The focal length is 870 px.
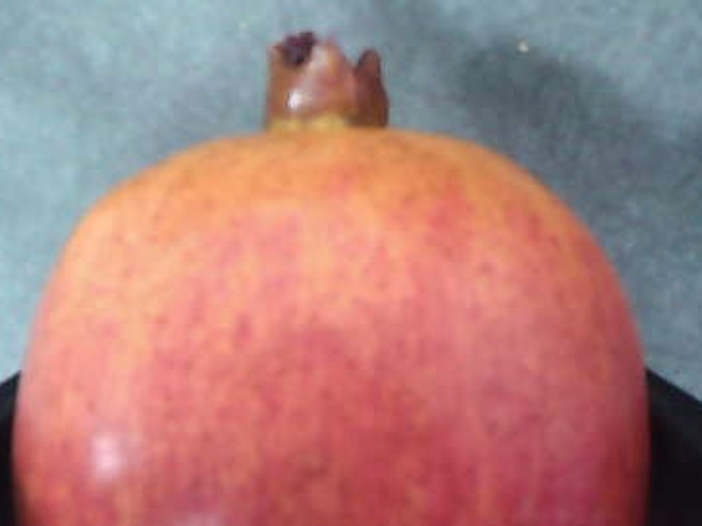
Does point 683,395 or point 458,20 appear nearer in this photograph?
point 683,395

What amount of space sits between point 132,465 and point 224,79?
8.5 cm

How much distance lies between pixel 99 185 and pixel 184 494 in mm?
89

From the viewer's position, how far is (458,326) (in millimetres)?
79

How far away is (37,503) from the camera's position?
85mm

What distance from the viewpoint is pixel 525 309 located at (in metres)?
0.083

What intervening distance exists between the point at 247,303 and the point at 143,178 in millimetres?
24

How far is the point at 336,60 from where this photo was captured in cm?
10.1

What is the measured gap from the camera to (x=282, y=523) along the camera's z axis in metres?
0.075

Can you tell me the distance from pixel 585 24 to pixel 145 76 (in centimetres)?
7.5

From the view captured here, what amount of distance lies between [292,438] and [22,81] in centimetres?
10.6

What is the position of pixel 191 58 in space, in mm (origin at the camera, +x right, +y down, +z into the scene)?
(-28, -35, 148)

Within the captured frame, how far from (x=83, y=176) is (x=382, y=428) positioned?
0.317ft

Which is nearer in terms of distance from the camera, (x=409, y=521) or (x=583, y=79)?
(x=409, y=521)

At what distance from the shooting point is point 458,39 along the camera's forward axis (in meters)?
0.141

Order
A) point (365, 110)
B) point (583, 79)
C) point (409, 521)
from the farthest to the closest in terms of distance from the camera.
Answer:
point (583, 79), point (365, 110), point (409, 521)

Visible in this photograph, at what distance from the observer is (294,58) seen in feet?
0.340

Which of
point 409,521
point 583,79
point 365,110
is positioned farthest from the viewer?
point 583,79

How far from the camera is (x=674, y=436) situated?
0.346ft

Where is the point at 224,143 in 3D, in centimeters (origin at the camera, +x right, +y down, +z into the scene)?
(-1.4, -1.3, 9.6)

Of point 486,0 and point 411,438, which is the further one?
point 486,0

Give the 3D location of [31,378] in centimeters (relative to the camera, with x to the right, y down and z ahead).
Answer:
(-3.3, 1.2, 9.0)

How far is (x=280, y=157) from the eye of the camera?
3.54 inches
